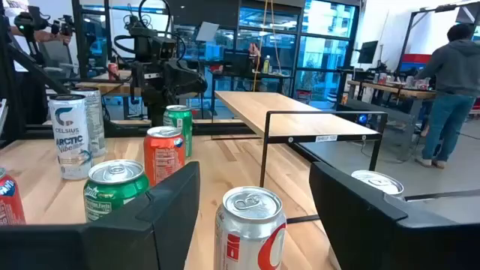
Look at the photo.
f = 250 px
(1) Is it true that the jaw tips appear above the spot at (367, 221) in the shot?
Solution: Yes
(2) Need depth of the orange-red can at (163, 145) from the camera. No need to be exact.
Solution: 37 centimetres
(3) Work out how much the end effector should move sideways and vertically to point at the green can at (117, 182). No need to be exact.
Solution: Left 13 centimetres / down 7 centimetres
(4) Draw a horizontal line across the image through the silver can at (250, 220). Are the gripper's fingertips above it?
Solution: Yes
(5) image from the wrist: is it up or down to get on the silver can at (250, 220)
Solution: Down
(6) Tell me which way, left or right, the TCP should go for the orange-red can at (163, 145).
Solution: Left
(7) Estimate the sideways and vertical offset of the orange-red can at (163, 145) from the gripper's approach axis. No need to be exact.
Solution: Left 13 centimetres / down 9 centimetres
